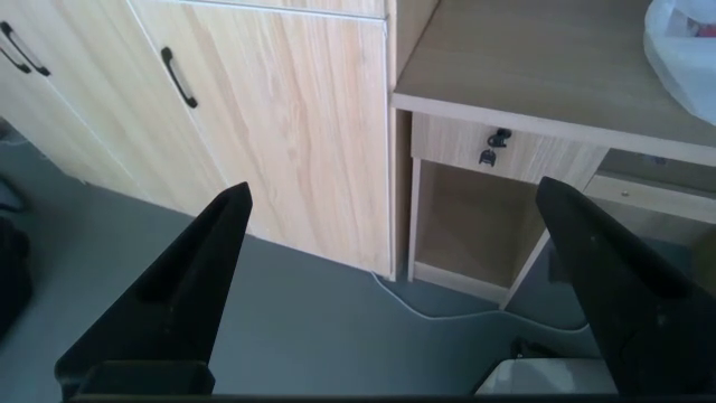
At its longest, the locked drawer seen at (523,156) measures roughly 11.1 in.
